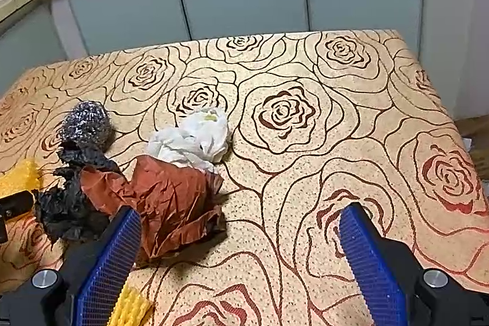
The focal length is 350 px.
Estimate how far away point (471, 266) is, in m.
0.174
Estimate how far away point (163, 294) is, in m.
0.203
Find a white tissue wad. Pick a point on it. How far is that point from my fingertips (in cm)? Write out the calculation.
Where the fingertips would meet: pixel (244, 219), depth ≈ 12.9 cm
White tissue wad: pixel (198, 144), depth ≈ 27.5 cm
Forward = object depth - fingertip depth = 27.5 - 12.9 = 14.6 cm
Right of the fingertips ≈ -3.5 cm
Down from the fingertips ≈ -2.0 cm
Total distance = √(forward² + right² + down²) = √(14.6² + (-3.5)² + (-2.0)²) = 15.1 cm
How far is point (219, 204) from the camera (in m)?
0.258
